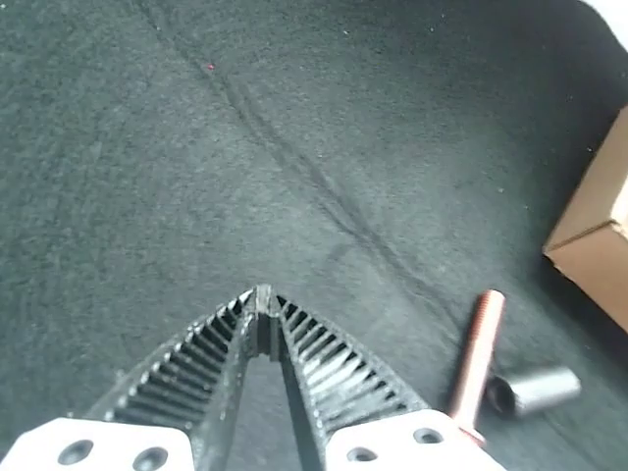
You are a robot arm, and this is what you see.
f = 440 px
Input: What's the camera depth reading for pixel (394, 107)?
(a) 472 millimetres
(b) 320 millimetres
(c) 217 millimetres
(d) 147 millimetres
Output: c
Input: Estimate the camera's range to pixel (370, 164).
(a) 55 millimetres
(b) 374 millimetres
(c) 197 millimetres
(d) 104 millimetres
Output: c
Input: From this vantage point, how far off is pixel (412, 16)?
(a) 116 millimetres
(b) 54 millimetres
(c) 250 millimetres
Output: c
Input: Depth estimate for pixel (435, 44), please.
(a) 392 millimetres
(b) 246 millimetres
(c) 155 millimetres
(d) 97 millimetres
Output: b
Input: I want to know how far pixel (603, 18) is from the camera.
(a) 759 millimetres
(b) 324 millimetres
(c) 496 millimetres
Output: b
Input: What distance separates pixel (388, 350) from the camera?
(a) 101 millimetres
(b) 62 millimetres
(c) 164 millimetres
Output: c
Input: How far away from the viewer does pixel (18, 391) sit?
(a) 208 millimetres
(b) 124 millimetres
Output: b
